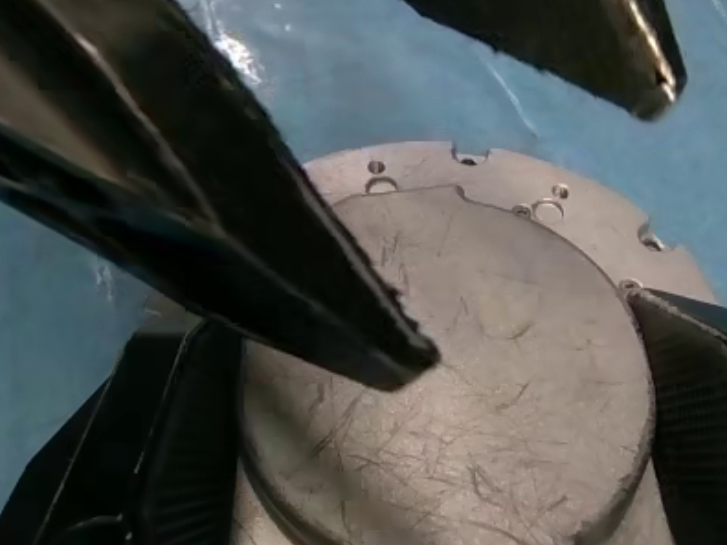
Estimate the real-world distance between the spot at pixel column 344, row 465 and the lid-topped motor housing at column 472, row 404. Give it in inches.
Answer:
0.6 in
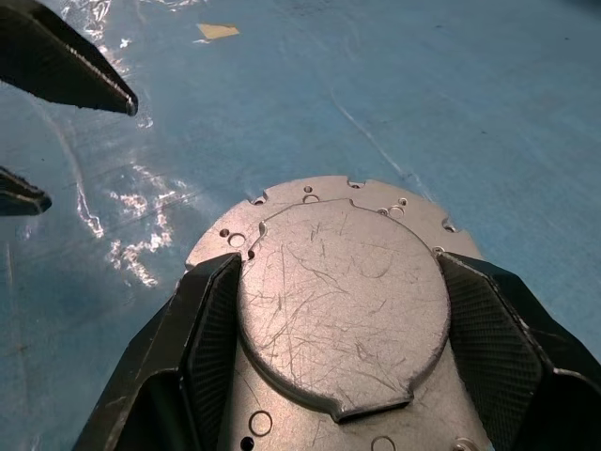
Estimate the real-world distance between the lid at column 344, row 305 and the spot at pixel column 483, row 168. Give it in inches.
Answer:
5.7 in
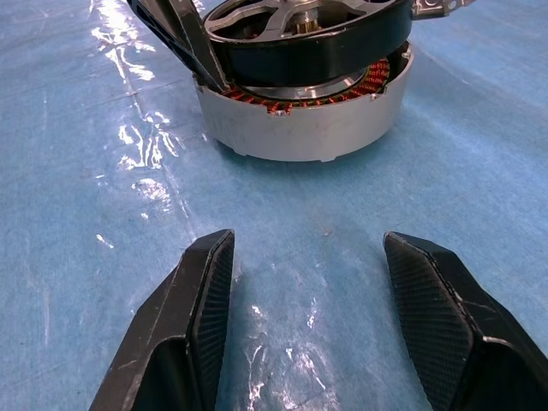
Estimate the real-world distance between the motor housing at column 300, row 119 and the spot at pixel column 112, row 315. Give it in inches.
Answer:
3.5 in
